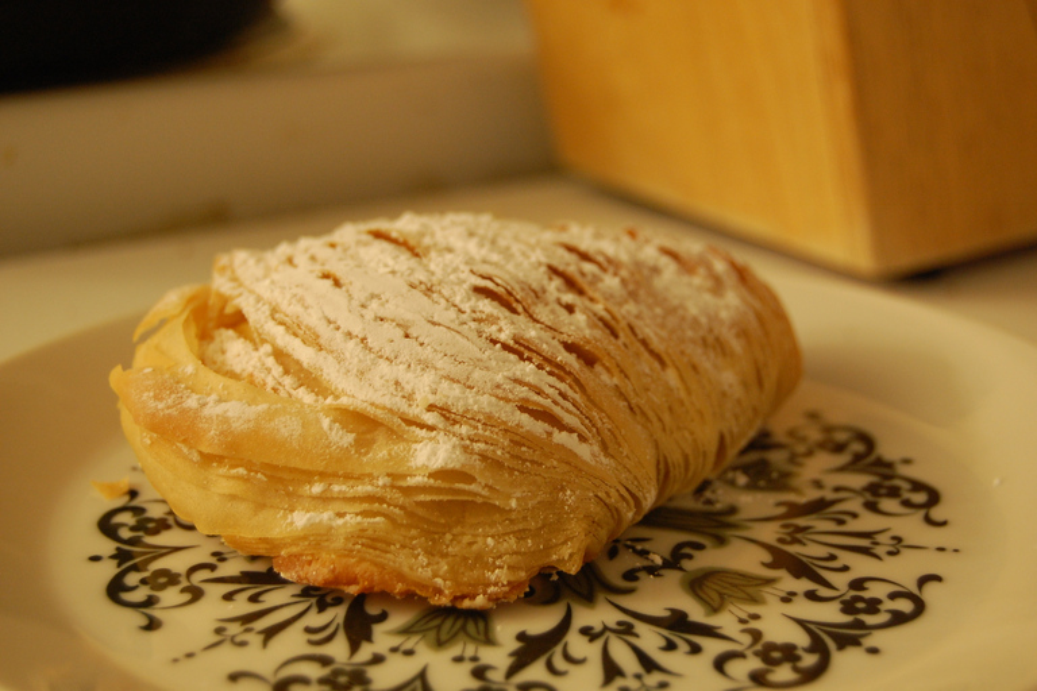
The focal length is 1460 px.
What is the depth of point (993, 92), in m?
0.306
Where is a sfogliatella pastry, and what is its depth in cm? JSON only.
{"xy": [451, 397], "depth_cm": 21.8}
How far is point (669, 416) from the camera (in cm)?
24.0
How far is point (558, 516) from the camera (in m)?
0.222
